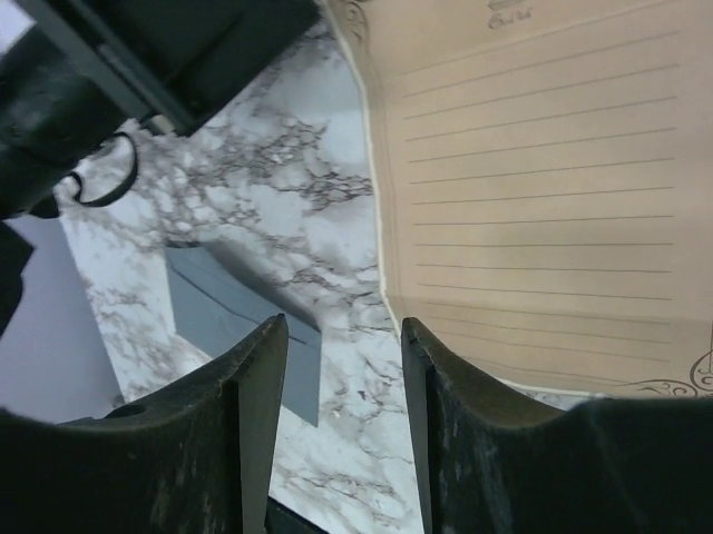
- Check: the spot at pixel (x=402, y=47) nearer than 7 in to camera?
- No
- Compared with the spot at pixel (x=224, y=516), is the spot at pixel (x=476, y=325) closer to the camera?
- No
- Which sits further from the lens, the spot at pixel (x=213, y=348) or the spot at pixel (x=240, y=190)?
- The spot at pixel (x=213, y=348)
